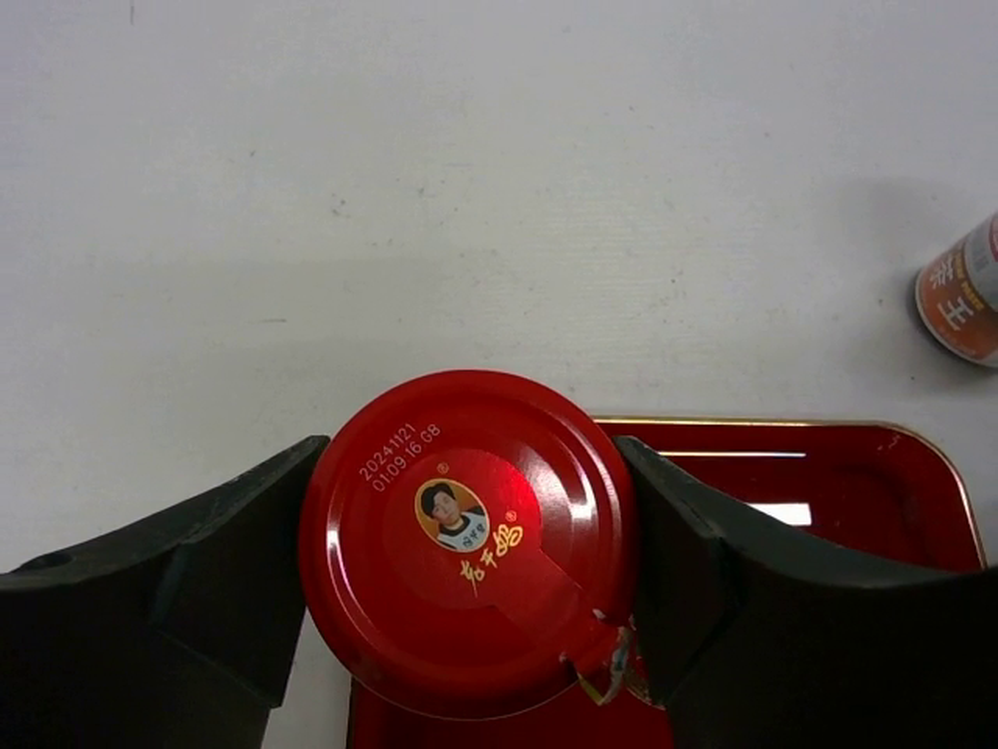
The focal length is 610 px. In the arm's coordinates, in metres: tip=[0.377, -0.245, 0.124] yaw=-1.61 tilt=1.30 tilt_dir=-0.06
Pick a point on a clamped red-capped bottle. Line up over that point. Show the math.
Clamped red-capped bottle: at (470, 539)
Where the gripper would land: (468, 450)
Error right in the picture ≈ -0.001 m
Error up in the picture ≈ -0.026 m
Picture right, in the arm's axes = (cos(yaw), sin(yaw)) = (cos(-1.61), sin(-1.61)) = (-0.039, -0.999)
Picture up, in the arm's axes = (-sin(yaw), cos(yaw)) = (0.999, -0.039)
Move = error right × picture right + error up × picture up = -0.001 × (-0.039, -0.999) + (-0.026) × (0.999, -0.039) = (-0.026, 0.002) m
Goal = tip + move = (0.377, -0.245) + (-0.026, 0.002) = (0.351, -0.243) m
Distance to move = √((-0.026)² + 0.002²) = 0.026 m
Lined up already (within 0.02 m)? 0.026 ≥ 0.02, so no
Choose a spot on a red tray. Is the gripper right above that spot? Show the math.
Red tray: at (850, 484)
Where the gripper would land: (468, 450)
Error right in the picture ≈ 0.168 m
Error up in the picture ≈ 0.020 m, ignoring height (the point only appears below the landing spot because of the viewpoint)
Picture right, in the arm's axes = (cos(yaw), sin(yaw)) = (cos(-1.61), sin(-1.61)) = (-0.039, -0.999)
Picture up, in the arm's axes = (-sin(yaw), cos(yaw)) = (0.999, -0.039)
Move = error right × picture right + error up × picture up = 0.168 × (-0.039, -0.999) + 0.020 × (0.999, -0.039) = (0.013, -0.169) m
Goal = tip + move = (0.377, -0.245) + (0.013, -0.169) = (0.390, -0.414) m
Distance to move = √(0.013² + (-0.169)²) = 0.169 m
Lined up (within 0.02 m)? 0.169 ≥ 0.02, so no
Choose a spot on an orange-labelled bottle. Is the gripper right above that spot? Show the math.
Orange-labelled bottle: at (962, 294)
Where the gripper would land: (468, 450)
Error right in the picture ≈ 0.219 m
Error up in the picture ≈ 0.098 m
Picture right, in the arm's axes = (cos(yaw), sin(yaw)) = (cos(-1.61), sin(-1.61)) = (-0.039, -0.999)
Picture up, in the arm's axes = (-sin(yaw), cos(yaw)) = (0.999, -0.039)
Move = error right × picture right + error up × picture up = 0.219 × (-0.039, -0.999) + 0.098 × (0.999, -0.039) = (0.089, -0.223) m
Goal = tip + move = (0.377, -0.245) + (0.089, -0.223) = (0.466, -0.468) m
Distance to move = √(0.089² + (-0.223)²) = 0.240 m
Lined up (within 0.02 m)? 0.240 ≥ 0.02, so no
